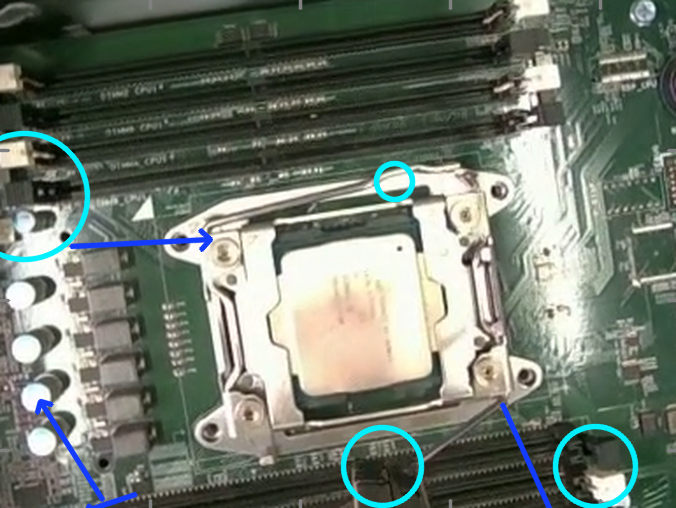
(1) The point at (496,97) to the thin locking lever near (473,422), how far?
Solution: ~9.6 cm
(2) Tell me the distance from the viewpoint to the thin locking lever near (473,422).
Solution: ~20.8 cm
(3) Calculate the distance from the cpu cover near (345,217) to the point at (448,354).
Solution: ~4.9 cm
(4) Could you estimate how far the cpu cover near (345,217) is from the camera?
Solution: ~19.9 cm
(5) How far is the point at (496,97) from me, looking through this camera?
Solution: ~19.8 cm
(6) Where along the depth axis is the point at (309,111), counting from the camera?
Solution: ~19.8 cm
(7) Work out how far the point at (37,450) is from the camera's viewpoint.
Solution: ~19.6 cm
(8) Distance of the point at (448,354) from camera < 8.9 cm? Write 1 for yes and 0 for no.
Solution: 0
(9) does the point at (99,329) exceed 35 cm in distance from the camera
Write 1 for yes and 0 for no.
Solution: 0
